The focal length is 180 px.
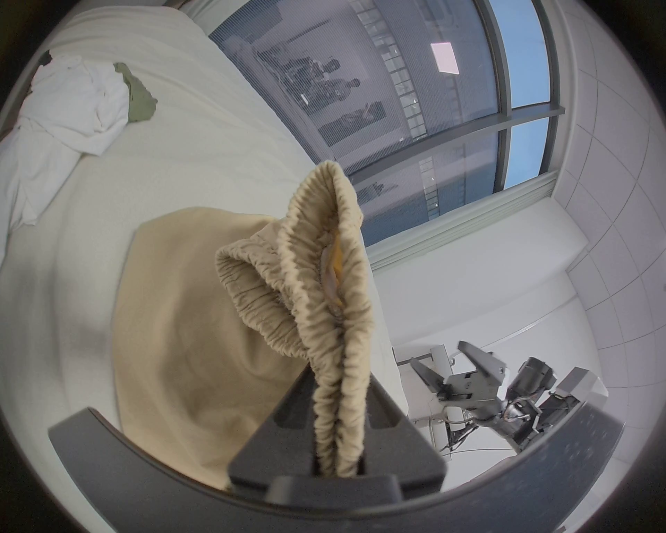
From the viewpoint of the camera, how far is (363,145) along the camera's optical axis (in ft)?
3.16

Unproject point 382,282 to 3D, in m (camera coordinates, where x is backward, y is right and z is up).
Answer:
(-1.522, 0.434, -0.142)

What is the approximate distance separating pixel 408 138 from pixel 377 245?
83.6 centimetres

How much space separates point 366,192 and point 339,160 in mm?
283

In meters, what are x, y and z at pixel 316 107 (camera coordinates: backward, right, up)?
(-0.784, -0.089, 0.878)

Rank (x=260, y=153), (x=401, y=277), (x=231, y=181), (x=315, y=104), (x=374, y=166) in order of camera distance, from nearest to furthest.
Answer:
(x=231, y=181) < (x=260, y=153) < (x=315, y=104) < (x=374, y=166) < (x=401, y=277)

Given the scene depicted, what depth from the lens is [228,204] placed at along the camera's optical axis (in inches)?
10.50

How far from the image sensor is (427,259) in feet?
4.82

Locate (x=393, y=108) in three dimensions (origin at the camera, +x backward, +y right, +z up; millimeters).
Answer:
(-773, 345, 897)

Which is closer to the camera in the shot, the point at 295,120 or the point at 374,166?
the point at 295,120

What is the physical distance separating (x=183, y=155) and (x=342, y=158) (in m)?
1.03

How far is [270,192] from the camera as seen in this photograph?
398mm

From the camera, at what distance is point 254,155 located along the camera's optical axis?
0.39 metres

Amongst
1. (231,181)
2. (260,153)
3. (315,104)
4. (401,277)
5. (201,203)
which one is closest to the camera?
(201,203)

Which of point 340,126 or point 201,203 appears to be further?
point 340,126

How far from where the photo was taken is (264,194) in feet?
1.22

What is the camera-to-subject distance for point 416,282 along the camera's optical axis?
1.50 m

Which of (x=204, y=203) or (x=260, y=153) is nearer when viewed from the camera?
(x=204, y=203)

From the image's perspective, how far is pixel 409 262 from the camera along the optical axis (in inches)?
58.83

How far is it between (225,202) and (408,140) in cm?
116.5

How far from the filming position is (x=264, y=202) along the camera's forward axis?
364 mm

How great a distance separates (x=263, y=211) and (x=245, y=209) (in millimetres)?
55

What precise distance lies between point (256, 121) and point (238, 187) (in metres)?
0.36
